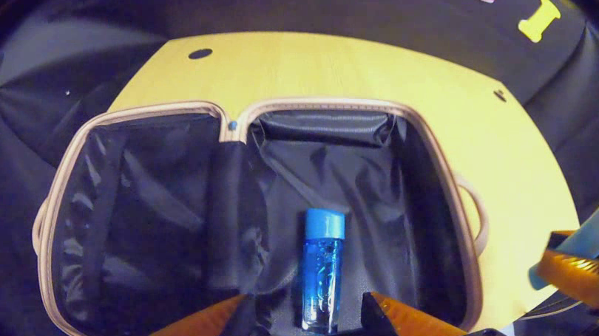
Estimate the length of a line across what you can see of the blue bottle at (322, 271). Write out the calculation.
Real size ≈ 3.9 cm
Opposite edges: (300, 270), (341, 273)
Apparent size = √((341 - 300)² + (273 - 270)²) = 41 px
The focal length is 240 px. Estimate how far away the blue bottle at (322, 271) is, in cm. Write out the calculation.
Depth = focal length · real size / apparent size = 240 · 3.9 / 41 = 22.8 cm
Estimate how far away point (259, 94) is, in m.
0.355
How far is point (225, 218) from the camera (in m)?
0.183
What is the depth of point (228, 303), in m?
0.118
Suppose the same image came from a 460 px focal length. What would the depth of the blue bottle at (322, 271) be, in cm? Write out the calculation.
Depth = focal length · real size / apparent size = 460 · 3.9 / 41 = 43.8 cm
